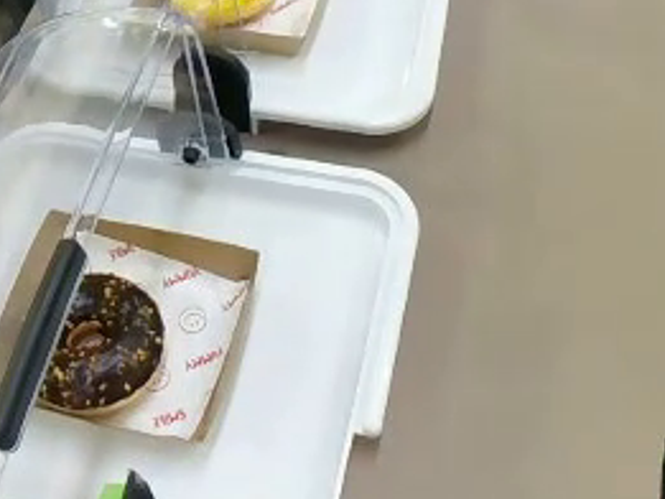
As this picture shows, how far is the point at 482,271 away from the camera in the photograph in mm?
604

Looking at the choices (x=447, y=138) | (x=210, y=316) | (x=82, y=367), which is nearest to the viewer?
(x=82, y=367)

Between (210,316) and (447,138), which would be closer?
(210,316)

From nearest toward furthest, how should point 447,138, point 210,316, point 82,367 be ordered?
point 82,367
point 210,316
point 447,138

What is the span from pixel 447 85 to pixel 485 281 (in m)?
0.168

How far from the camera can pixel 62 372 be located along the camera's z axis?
0.531 m

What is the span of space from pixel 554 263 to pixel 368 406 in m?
0.171

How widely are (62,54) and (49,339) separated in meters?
0.178

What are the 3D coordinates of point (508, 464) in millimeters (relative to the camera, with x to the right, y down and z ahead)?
(105, 130, 537)

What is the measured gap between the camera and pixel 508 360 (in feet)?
1.878

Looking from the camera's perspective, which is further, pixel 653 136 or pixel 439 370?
pixel 653 136

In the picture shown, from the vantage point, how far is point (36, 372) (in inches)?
14.04

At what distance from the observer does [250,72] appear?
67.6 centimetres

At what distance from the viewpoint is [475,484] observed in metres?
0.531

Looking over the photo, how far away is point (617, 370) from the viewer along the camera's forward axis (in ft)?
1.862

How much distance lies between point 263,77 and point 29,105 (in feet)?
0.821

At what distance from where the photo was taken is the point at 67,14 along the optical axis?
1.608 ft

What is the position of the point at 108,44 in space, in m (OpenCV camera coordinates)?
(-0.118, -0.107, 0.467)

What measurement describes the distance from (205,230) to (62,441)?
169 millimetres

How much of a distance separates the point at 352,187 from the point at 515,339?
146 millimetres

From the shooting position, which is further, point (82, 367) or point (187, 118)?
point (187, 118)

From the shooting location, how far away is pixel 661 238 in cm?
61.6

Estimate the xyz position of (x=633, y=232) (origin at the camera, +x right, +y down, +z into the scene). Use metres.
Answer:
(0.209, -0.010, 0.620)
